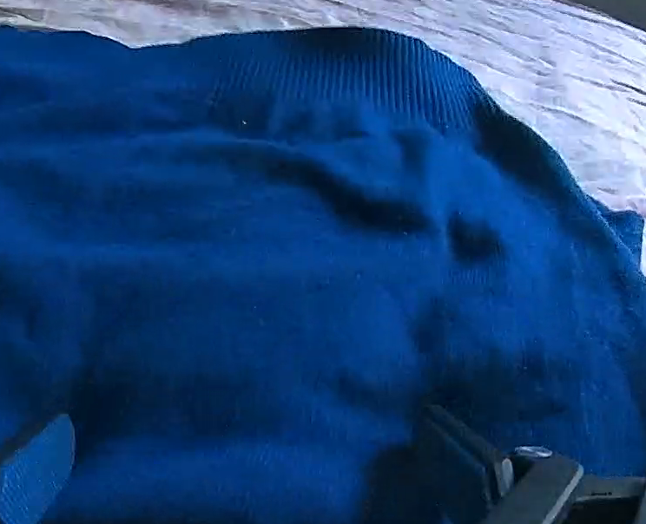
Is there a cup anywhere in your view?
No, there isn't.

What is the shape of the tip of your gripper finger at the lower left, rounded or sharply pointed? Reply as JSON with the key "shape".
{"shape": "rounded"}

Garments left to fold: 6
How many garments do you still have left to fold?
I have 6 garments left to fold.

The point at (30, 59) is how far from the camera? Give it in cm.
31

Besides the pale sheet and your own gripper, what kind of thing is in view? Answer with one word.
Clothing

